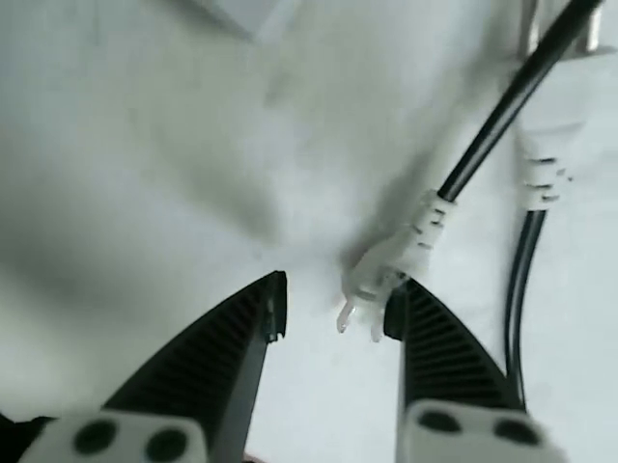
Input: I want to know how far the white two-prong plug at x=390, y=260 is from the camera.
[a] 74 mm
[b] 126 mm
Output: b
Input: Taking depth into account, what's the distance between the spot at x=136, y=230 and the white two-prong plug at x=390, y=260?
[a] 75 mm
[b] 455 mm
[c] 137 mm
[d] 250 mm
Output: a
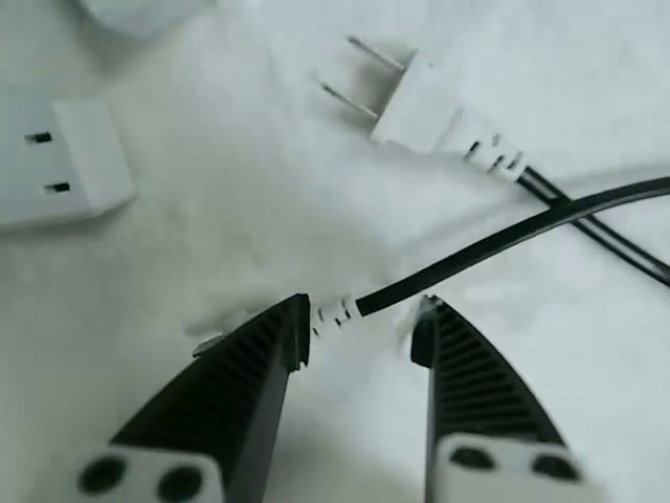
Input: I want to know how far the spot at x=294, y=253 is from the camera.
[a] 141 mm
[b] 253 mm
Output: a
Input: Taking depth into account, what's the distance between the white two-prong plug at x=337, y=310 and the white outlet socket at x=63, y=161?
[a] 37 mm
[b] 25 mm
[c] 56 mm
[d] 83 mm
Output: d
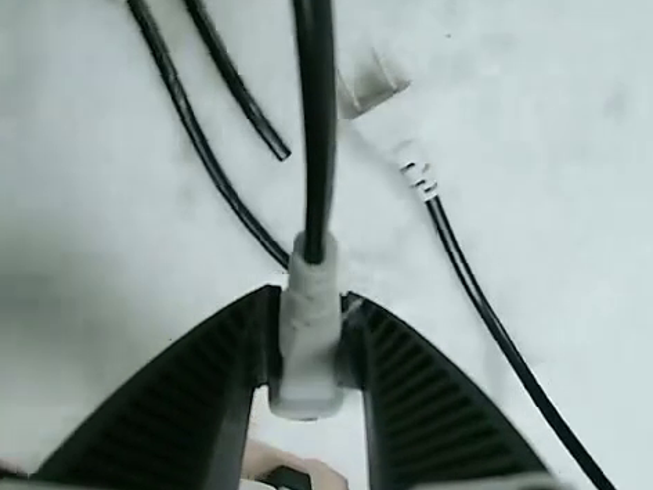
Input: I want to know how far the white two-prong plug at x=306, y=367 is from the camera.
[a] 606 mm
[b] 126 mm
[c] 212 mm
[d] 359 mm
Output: b
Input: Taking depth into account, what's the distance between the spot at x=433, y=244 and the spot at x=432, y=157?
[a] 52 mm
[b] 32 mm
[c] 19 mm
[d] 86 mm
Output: b
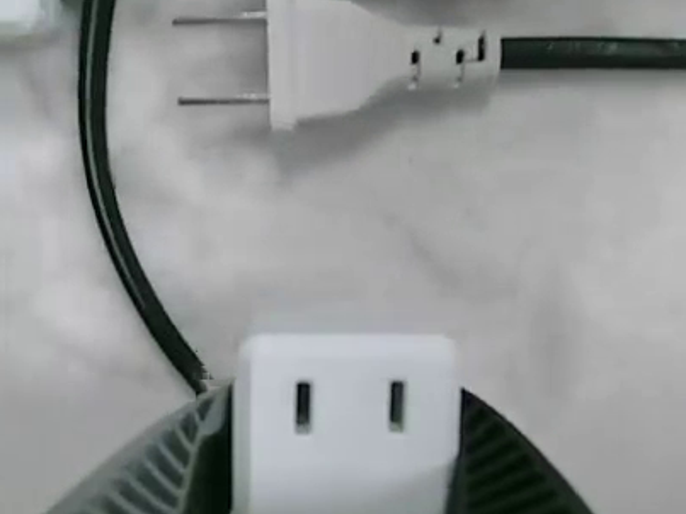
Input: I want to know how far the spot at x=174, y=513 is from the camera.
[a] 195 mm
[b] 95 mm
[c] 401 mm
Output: b
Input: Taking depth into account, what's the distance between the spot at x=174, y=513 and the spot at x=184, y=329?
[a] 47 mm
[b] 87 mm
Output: a
